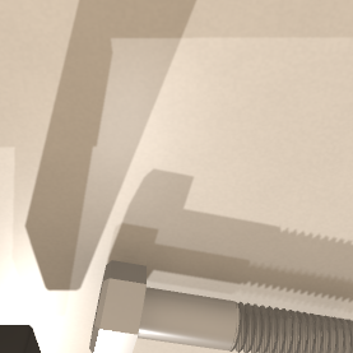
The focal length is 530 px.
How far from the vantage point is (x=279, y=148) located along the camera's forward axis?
8.9cm

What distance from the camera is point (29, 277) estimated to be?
0.379 feet

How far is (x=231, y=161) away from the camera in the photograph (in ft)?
0.301

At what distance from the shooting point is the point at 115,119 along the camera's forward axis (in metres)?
0.087

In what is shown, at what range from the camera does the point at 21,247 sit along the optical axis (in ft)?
0.358

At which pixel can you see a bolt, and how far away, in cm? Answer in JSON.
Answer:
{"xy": [215, 324], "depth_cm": 10.6}

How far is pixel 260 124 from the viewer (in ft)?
0.282

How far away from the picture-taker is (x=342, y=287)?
0.373 feet
